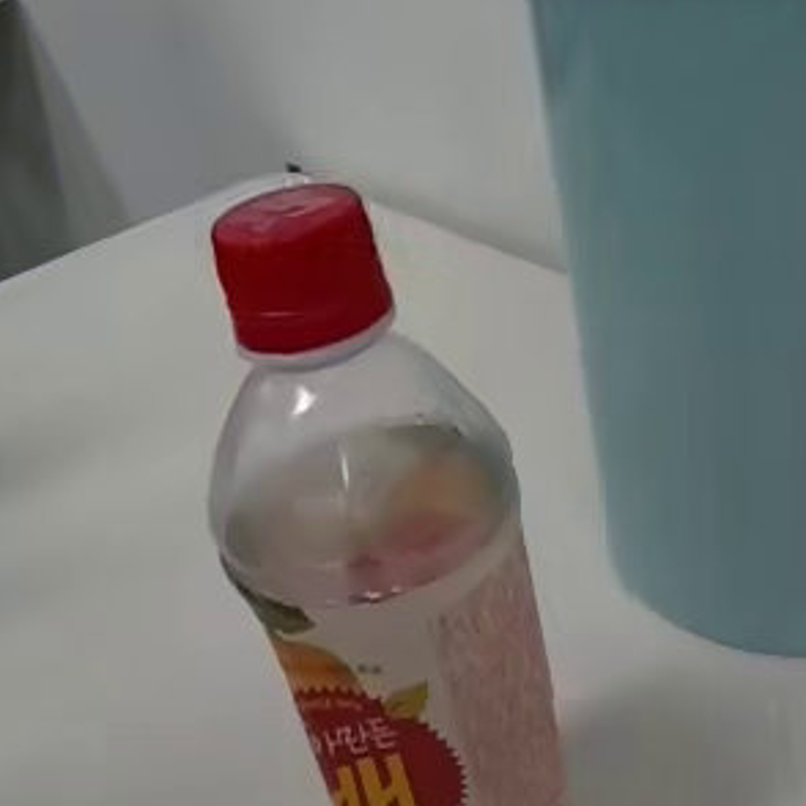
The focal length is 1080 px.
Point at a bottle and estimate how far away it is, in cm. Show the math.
Position in the image: (374, 527)
Edge pixels: (249, 603), (525, 556)
Size in pixels = sqrt((525 - 249)^2 + (603 - 556)^2) = 280 px
True size: about 6.0 cm
Depth = focal length * true size / size in pixels = 1080 * 6.0 / 280 = 23.1 cm
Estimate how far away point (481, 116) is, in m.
0.650
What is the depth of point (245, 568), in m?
0.221
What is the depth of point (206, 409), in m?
0.591
